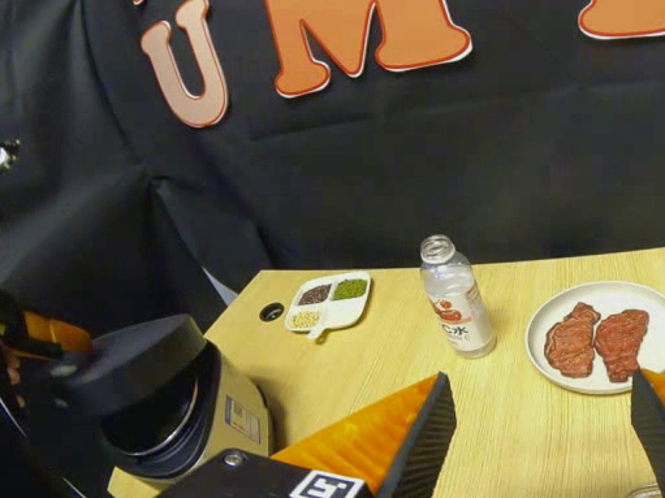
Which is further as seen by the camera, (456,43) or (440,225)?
(440,225)

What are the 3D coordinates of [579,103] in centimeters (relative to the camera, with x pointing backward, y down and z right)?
(-47.9, -23.7, 33.7)

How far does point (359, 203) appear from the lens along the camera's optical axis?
0.80 meters

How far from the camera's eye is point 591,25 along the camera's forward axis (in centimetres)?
40.2

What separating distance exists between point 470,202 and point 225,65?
1.863 ft

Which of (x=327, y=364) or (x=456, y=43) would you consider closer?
(x=456, y=43)

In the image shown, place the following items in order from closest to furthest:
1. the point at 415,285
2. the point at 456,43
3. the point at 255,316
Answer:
1. the point at 456,43
2. the point at 415,285
3. the point at 255,316

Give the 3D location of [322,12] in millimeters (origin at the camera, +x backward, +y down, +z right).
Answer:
(-581, -411, -58)

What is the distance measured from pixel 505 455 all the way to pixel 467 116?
1.741 ft

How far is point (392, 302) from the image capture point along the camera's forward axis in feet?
2.32

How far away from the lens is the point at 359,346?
25.30 inches

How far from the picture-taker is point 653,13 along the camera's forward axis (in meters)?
0.34

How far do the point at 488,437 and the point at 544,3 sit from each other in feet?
2.06

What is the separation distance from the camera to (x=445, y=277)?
45.4 cm

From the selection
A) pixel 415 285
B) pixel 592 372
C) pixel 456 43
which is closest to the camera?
pixel 592 372

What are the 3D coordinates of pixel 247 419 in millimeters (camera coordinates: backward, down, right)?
(-471, 228, -128)

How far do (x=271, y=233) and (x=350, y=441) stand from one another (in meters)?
0.91

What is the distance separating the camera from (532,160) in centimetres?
57.3

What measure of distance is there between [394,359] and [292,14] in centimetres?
63.1

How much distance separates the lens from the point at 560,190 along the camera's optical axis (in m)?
0.58

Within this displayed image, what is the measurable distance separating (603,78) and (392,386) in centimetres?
56.9

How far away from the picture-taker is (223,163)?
3.057 feet
